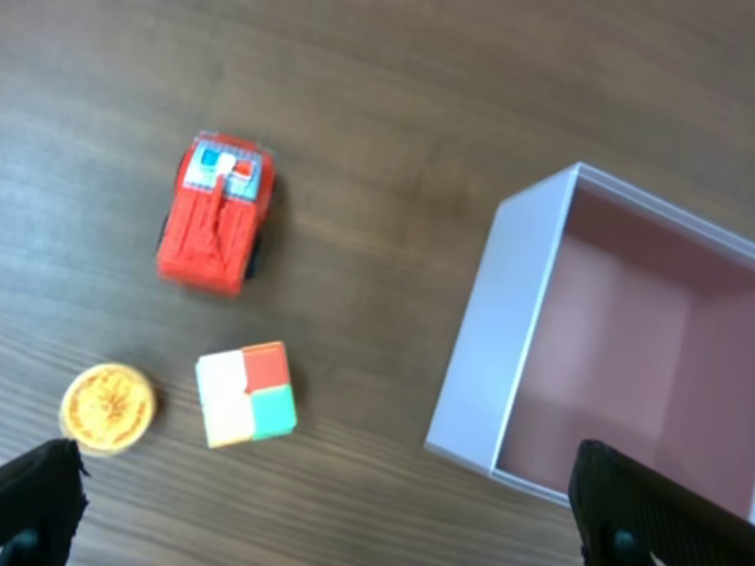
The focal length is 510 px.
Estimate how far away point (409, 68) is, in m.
0.394
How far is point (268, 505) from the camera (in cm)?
33.7
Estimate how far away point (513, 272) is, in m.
0.332
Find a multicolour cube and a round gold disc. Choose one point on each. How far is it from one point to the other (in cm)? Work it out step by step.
Multicolour cube: pixel (247, 395), depth ≈ 29.4 cm
Round gold disc: pixel (106, 409), depth ≈ 30.1 cm
Difference in the image plane ≈ 8.6 cm
Depth difference = 30.1 - 29.4 = 0.7 cm
Total distance = √(difference in the image plane² + depth difference²) = √(8.6² + 0.7²) = 8.6 cm
